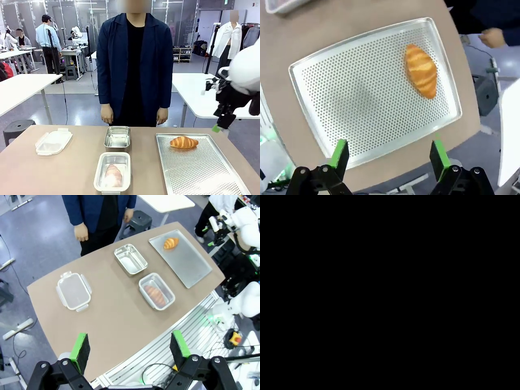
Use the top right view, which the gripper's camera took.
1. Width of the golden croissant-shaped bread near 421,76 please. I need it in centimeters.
roughly 7.0 cm
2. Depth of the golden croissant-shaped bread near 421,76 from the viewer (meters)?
roughly 0.337 m
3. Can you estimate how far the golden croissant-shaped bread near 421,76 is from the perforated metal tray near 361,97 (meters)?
roughly 0.155 m
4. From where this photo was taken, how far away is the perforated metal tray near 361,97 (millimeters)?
roughly 356 mm
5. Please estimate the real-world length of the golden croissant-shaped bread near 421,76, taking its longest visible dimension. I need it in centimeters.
roughly 13.3 cm
